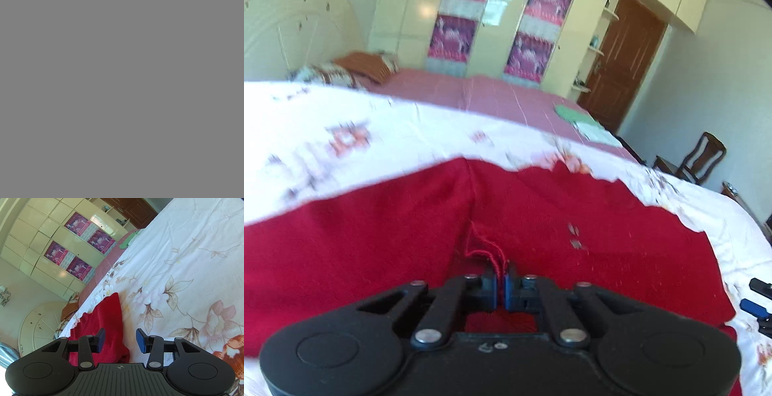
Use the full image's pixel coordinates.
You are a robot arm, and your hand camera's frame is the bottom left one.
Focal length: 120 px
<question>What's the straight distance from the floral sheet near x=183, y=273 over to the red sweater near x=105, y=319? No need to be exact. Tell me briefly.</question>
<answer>Around 169 millimetres.</answer>
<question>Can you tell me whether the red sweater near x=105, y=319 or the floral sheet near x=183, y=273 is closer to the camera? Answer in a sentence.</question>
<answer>The floral sheet is nearer the lens.</answer>
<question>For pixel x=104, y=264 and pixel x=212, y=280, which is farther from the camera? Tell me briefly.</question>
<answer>Pixel x=104, y=264, by depth.</answer>
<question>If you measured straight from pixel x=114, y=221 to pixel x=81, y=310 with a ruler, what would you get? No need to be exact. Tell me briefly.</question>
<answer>Estimated: 2284 millimetres.</answer>
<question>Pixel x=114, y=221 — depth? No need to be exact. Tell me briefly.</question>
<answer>Maybe 2054 millimetres.</answer>
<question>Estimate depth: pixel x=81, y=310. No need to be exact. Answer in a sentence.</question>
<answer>The camera is 453 millimetres from pixel x=81, y=310.</answer>
